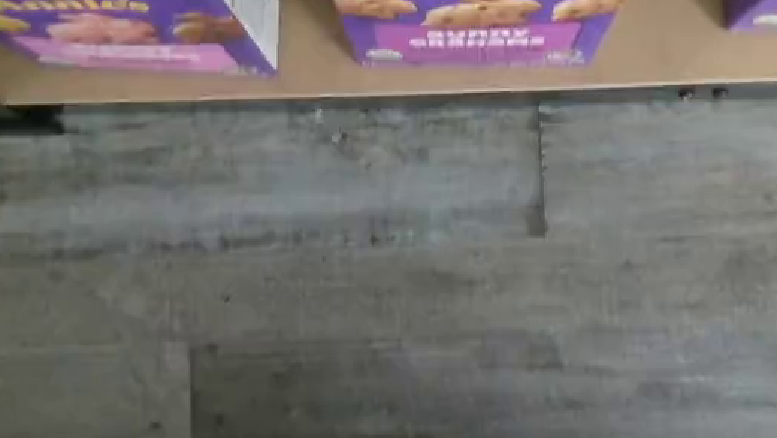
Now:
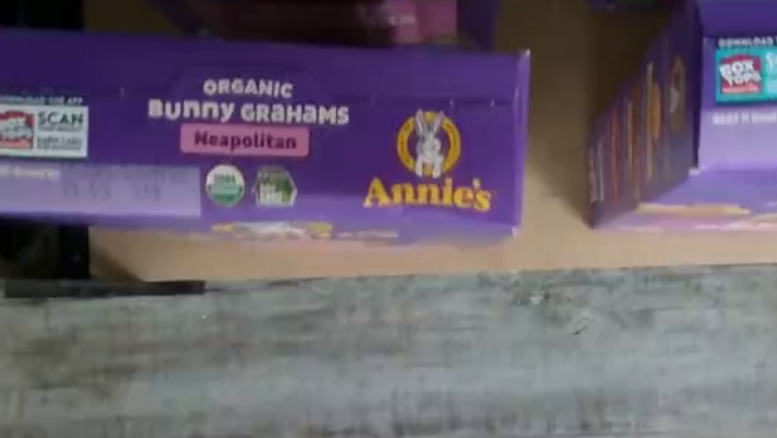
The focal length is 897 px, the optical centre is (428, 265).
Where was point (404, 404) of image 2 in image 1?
[228, 223]
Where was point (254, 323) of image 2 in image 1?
[106, 158]
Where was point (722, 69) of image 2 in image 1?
out of view
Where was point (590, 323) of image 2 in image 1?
[379, 158]
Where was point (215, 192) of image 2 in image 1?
out of view
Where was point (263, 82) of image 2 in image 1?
out of view
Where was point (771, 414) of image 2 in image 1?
[518, 228]
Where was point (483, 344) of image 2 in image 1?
[293, 175]
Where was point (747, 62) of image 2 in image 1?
out of view
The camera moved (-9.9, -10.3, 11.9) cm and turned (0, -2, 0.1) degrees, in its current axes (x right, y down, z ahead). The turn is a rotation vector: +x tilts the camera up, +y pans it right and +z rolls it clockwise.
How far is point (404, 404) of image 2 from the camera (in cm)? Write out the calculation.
Same point in image 1: (228, 223)
Lens distortion: small
With the camera's turn undone = (228, 223) rotated by (0, 2, -0.1) degrees = (261, 224)
Shift in y = 224 - 404 = -180 px
Pixels from centre = 224 - 265 = -41 px
Depth = (focal length * move down - pixels from centre * move ahead) / shift = (897 * (-10.3) - (-41) * 11.9) / (-180) = (-9239.1 - (-487.9)) / (-180) = -8751.2 / (-180) = 48.6 cm
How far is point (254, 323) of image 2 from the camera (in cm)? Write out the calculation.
Same point in image 1: (106, 158)
Lens distortion: small
With the camera's turn undone = (106, 158) rotated by (0, 2, -0.1) degrees = (141, 160)
Shift in y = 160 - 323 = -163 px
Pixels from centre = 160 - 265 = -105 px
Depth = (focal length * move down - pixels from centre * move ahead) / shift = (897 * (-10.3) - (-105) * 11.9) / (-163) = (-9239.1 - (-1249.5)) / (-163) = -7989.6 / (-163) = 49.0 cm
